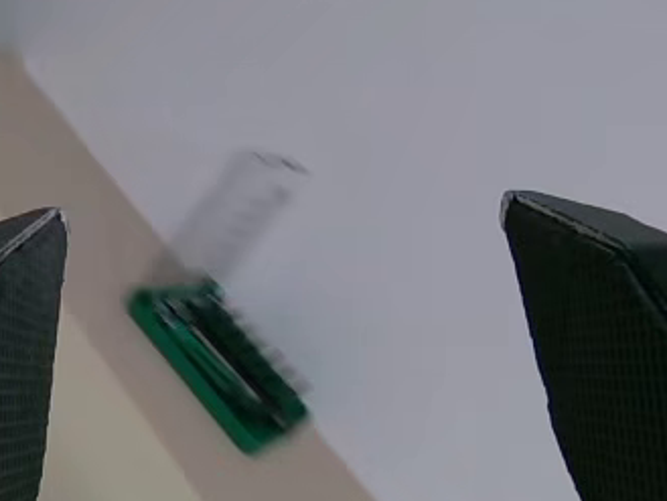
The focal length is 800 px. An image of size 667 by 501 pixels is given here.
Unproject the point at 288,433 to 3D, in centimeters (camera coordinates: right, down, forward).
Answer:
(-3.5, 13.4, 60.9)

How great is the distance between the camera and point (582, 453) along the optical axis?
89 millimetres

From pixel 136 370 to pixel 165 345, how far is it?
0.044 meters

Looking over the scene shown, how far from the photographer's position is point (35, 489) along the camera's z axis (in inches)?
3.30

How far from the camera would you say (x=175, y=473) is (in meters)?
0.486

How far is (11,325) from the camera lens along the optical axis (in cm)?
7.4

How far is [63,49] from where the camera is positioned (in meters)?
0.767

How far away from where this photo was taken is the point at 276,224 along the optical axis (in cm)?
68.2

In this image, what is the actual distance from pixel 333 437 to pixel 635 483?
0.599 metres

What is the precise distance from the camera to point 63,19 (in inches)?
30.17

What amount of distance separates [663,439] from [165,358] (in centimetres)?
53.1

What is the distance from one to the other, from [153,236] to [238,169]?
0.103m

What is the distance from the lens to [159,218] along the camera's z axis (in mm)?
731

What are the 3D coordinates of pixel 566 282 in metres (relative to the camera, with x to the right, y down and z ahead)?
(0.024, 0.003, 0.091)

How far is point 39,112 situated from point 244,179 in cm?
22.4

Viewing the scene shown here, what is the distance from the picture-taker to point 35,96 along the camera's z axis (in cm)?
76.6

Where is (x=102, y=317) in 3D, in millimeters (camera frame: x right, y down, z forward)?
(-163, 48, 555)
